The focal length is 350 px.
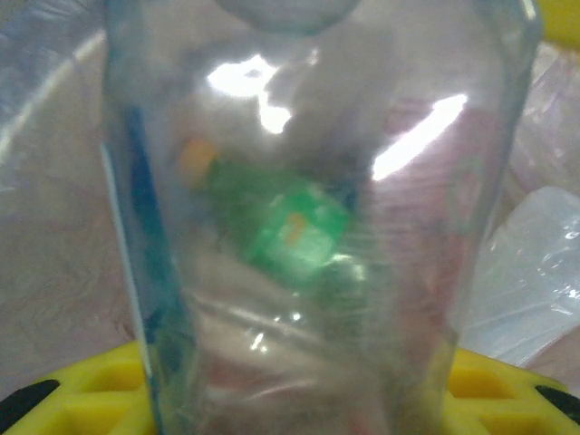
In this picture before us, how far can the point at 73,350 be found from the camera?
19.3cm

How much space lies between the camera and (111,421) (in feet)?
0.18

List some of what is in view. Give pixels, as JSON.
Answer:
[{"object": "clear bottle", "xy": [307, 227]}]

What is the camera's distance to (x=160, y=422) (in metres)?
0.06

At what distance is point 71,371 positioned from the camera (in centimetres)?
6.3

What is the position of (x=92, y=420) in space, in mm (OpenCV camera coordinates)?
(-30, 31, 53)

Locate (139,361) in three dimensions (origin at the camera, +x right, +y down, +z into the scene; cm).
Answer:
(-3.0, 2.9, 7.0)

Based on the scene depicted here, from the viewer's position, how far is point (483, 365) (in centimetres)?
6.7

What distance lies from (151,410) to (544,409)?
62mm

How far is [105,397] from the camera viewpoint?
0.189ft

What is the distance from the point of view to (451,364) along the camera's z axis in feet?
0.23

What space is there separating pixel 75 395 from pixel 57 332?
16.6 cm

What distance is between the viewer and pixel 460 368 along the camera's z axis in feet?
0.22
